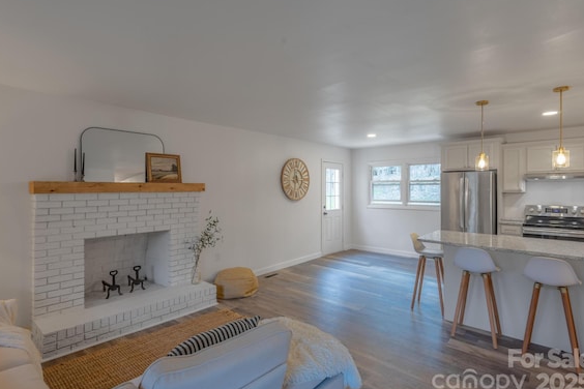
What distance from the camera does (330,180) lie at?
695cm

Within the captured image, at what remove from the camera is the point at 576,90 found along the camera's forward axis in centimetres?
303

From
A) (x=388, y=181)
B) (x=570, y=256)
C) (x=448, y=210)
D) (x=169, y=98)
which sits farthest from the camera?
(x=388, y=181)

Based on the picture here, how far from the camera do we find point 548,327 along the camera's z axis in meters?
2.99

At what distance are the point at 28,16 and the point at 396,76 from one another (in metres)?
2.55

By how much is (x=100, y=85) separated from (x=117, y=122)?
2.58 ft

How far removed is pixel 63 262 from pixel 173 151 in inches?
70.1

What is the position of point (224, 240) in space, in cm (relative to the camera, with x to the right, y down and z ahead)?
(-105, 71, 473)

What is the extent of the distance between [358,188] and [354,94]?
450 centimetres

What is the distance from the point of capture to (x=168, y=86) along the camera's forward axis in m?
2.88

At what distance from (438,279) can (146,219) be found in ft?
11.9

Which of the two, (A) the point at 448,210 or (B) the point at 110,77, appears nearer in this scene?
(B) the point at 110,77

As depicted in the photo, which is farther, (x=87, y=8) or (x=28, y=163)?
(x=28, y=163)

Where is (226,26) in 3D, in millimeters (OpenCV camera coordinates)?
(-395, -1009, 1814)

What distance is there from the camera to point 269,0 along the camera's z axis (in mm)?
1567

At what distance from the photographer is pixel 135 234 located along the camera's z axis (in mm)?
3850

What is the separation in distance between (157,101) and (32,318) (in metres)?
2.49

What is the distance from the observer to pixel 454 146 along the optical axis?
5515 millimetres

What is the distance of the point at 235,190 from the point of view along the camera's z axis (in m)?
4.91

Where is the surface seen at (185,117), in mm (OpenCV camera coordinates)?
(-1445, -1051, 4126)

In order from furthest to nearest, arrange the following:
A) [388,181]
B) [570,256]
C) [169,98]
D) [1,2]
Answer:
1. [388,181]
2. [169,98]
3. [570,256]
4. [1,2]

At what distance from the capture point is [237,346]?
51.4 inches

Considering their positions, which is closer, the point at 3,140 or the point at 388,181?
the point at 3,140
